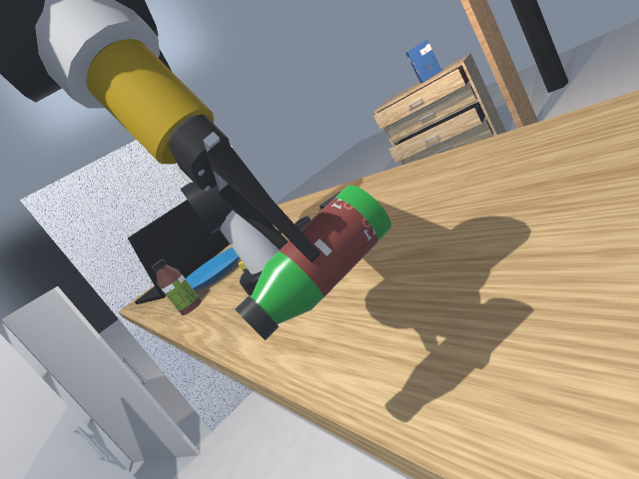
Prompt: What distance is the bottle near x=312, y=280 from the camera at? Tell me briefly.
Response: Depth: 27.5 centimetres.

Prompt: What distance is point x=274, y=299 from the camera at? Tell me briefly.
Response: Approximately 27.3 centimetres.

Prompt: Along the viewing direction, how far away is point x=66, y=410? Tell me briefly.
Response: Maybe 119.0 centimetres.

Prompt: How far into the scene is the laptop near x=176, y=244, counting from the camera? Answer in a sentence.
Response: That's 128.3 centimetres.

